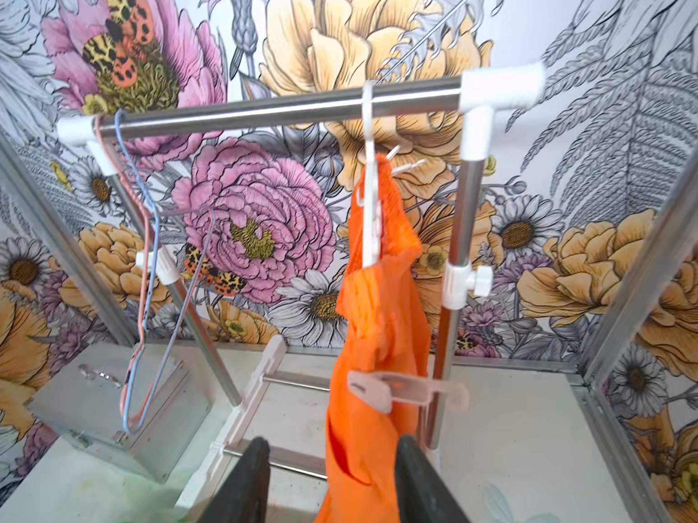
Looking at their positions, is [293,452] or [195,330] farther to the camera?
[293,452]

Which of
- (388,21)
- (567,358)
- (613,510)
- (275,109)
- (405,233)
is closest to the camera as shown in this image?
(275,109)

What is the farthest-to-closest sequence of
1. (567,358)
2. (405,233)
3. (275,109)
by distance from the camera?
(567,358)
(405,233)
(275,109)

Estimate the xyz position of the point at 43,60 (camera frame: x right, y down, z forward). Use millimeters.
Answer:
(-517, -317, 496)

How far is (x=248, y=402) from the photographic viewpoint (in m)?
0.628

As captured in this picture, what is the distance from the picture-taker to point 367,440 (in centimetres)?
20.0

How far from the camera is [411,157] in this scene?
0.516m

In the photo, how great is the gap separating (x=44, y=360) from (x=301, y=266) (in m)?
0.631

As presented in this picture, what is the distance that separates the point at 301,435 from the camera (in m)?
0.599

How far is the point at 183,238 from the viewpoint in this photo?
662mm

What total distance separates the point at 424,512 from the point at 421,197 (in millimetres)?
520

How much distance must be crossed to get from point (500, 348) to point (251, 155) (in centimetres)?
66.4

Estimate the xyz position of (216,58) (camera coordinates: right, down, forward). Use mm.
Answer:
(-206, -292, 471)

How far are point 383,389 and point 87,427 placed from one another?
1.926 ft

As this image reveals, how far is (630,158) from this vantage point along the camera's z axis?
1.560 feet

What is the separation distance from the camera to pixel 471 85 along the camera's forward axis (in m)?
0.231

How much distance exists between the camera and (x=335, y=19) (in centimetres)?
43.1

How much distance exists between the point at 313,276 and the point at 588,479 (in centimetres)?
58.8

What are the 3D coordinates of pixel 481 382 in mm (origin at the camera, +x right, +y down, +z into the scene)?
(283, 247, 664)

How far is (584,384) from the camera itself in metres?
0.671

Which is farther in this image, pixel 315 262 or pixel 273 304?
pixel 273 304

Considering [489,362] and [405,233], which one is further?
[489,362]

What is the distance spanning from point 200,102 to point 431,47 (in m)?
0.370
